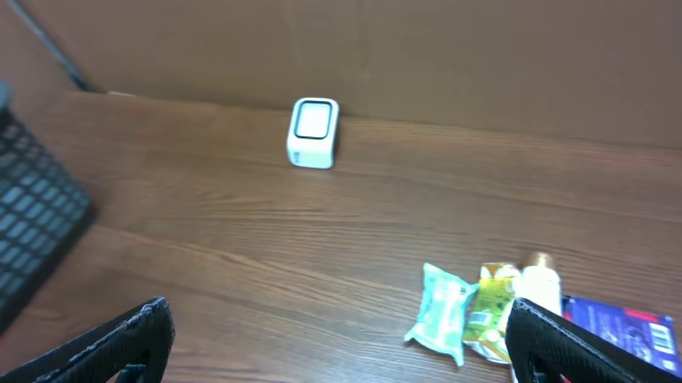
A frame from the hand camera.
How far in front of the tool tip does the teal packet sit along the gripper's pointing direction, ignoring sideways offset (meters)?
Depth-wise, along the approach, the teal packet lies in front of the fingers by 0.286 m.
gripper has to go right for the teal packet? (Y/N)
Y
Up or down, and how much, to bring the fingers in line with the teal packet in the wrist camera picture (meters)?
In the end effector frame, the vertical misalignment between the approach axis and the teal packet is 0.309 m down.
